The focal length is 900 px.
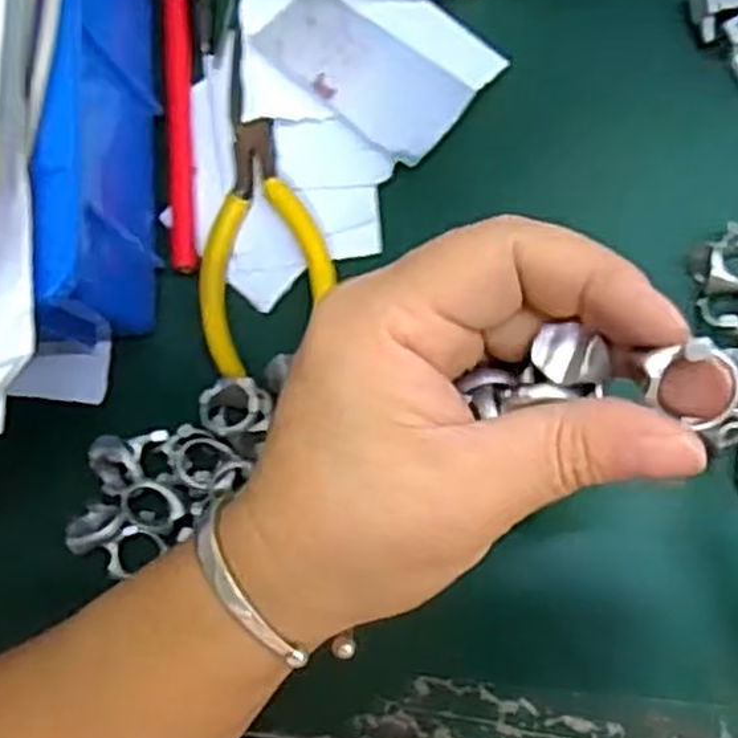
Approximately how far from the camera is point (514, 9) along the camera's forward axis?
0.344m

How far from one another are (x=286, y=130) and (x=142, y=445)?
121mm

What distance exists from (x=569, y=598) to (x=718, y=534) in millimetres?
52

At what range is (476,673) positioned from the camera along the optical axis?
11.59 inches

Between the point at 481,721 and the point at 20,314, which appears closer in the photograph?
the point at 20,314

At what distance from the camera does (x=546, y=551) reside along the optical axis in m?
0.300

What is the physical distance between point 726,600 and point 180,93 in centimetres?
25.8

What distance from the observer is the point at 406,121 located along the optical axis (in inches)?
12.85

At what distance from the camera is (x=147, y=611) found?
8.58 inches

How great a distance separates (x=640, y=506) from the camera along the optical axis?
0.296m

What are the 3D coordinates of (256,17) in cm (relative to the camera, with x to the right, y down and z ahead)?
(-4.0, -11.7, 34.3)

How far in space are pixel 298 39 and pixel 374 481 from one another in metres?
0.201

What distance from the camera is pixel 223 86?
34.7cm

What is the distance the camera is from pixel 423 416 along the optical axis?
19.8 cm

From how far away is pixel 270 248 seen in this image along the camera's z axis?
33.8 centimetres

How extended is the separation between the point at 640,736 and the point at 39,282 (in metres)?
0.231

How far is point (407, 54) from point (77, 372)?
16.0cm

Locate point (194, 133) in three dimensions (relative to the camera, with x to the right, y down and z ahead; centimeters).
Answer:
(-6.4, -8.1, 34.8)

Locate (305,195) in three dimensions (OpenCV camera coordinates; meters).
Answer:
(-0.023, -0.057, 0.334)
